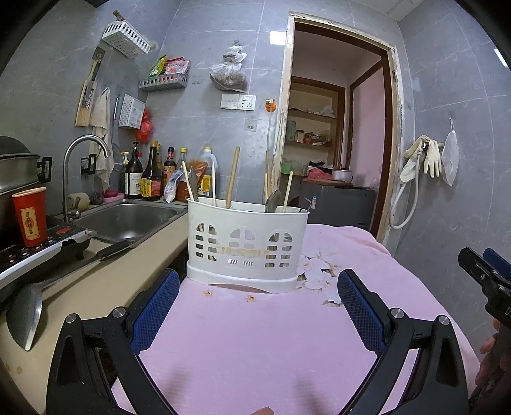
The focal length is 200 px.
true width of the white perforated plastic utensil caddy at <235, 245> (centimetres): 17.6
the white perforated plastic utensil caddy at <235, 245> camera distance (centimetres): 27.5
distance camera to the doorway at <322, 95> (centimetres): 203.1
